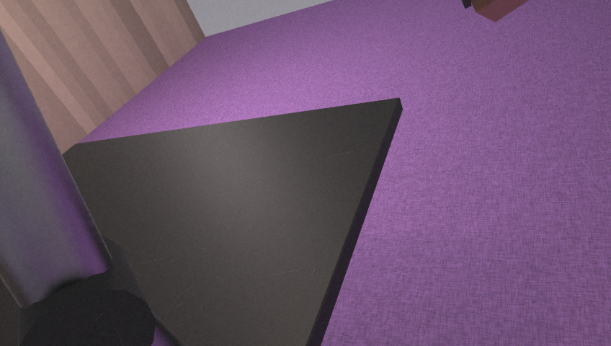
Guess how far pixel <354, 82> is from the lens.
[1] 266 centimetres
[2] 403 centimetres
[3] 117 centimetres
[4] 176 centimetres
Answer: 1
Of pixel <362, 202> and pixel <81, 206>, which one is farther from the camera?
[1] pixel <81, 206>
[2] pixel <362, 202>
Answer: 2
Can you see whether pixel <297, 200> or pixel <539, 250> is farther from the camera?
[1] pixel <539, 250>
[2] pixel <297, 200>
Answer: 1
How do pixel <214, 315> and pixel <200, 261> compare, which is closer to the camera?
[1] pixel <200, 261>
[2] pixel <214, 315>
Answer: 2
Please compute the straight-line distance between pixel <362, 202> and pixel <214, 315>.
[1] 47 centimetres
[2] 25 centimetres
[3] 14 centimetres
Answer: 2
